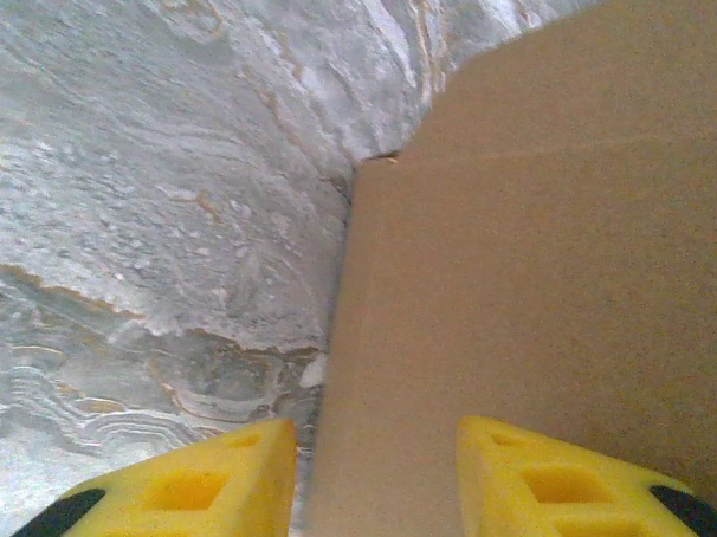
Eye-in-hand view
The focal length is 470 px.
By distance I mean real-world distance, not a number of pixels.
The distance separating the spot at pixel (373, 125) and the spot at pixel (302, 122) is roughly 3.7 centimeters.
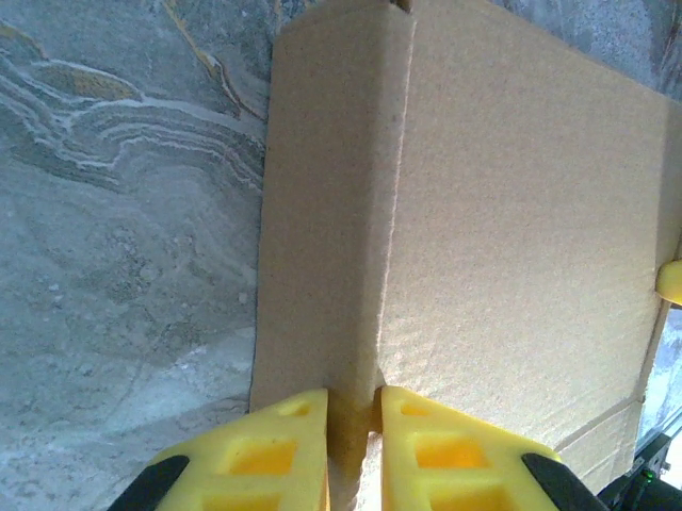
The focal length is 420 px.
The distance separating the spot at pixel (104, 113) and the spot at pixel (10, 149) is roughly 1.7 centimeters.
